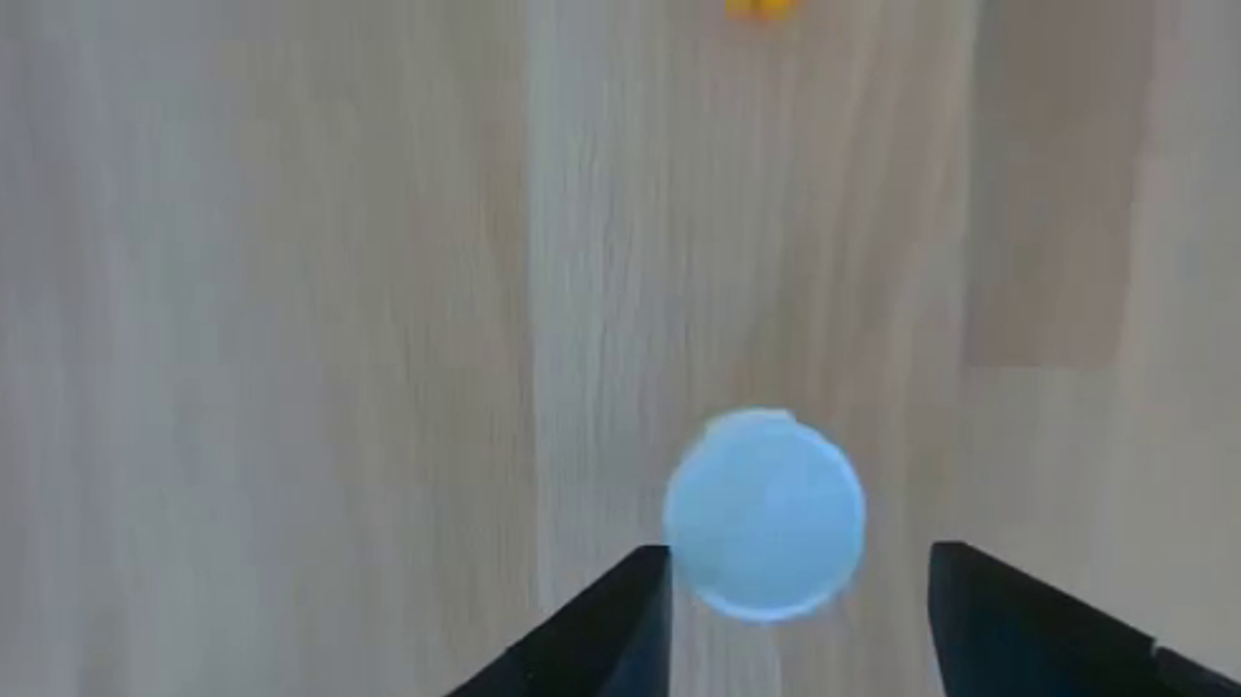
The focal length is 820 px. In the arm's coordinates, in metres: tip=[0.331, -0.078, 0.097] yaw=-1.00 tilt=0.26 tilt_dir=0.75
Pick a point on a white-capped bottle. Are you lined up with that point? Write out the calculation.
White-capped bottle: pixel (767, 516)
Spot straight below the gripper: (798, 588)
Gap right in the picture ~ -0.005 m
Gap up in the picture ~ 0.010 m
Picture right, in the arm's axes = (cos(yaw), sin(yaw)) = (cos(-1.00), sin(-1.00)) = (0.540, -0.841)
Picture up, in the arm's axes = (-sin(yaw), cos(yaw)) = (0.841, 0.540)
Move = gap right * picture right + gap up * picture up = -0.005 * (0.540, -0.841) + 0.010 * (0.841, 0.540) = (0.006, 0.010) m
Goal = tip + move = (0.331, -0.078) + (0.006, 0.010) = (0.337, -0.068) m
Distance to move = sqrt(0.006**2 + 0.010**2) = 0.012 m
Lined up (within 0.02 m)? 0.012 < 0.02, so yes
